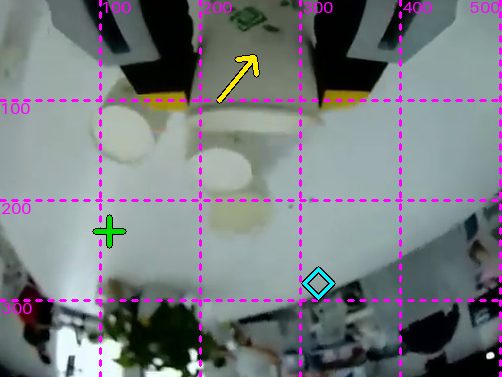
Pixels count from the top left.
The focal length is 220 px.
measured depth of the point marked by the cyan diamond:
728 millimeters
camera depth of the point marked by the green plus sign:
370 millimeters
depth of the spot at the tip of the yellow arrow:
78 millimeters
